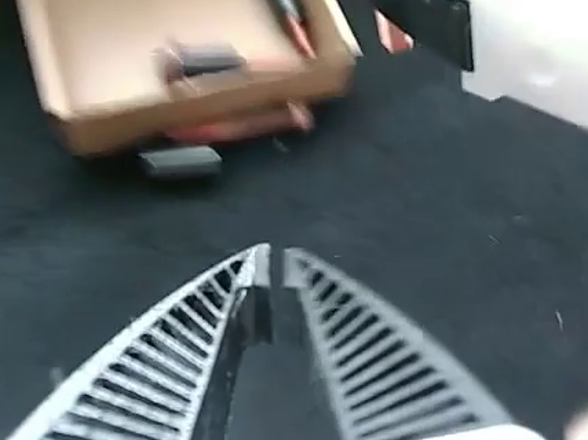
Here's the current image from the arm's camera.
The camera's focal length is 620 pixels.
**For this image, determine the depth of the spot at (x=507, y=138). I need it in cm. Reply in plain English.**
The camera sees the spot at (x=507, y=138) at a depth of 37.6 centimetres.

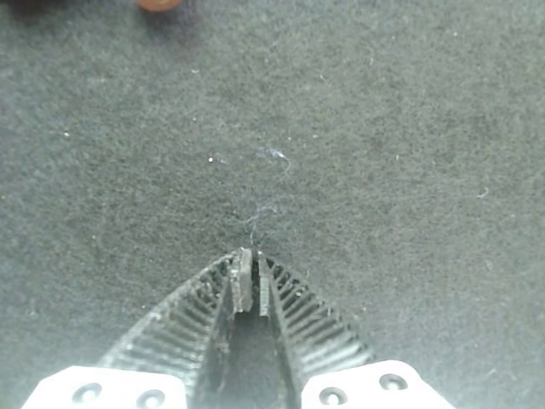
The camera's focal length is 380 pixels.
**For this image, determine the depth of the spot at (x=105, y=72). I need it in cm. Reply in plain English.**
The camera sees the spot at (x=105, y=72) at a depth of 13.5 centimetres.

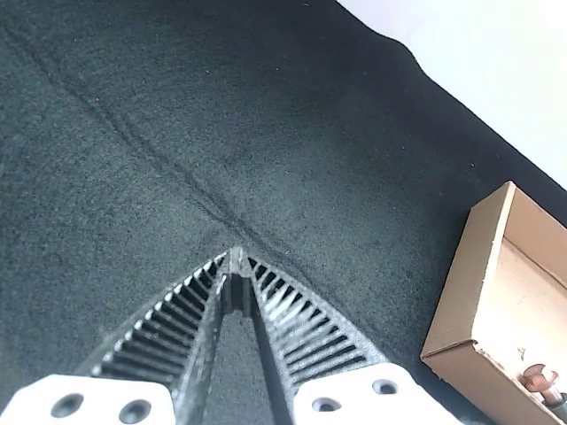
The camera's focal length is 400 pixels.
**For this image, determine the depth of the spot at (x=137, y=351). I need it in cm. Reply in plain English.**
The camera sees the spot at (x=137, y=351) at a depth of 9.0 centimetres.

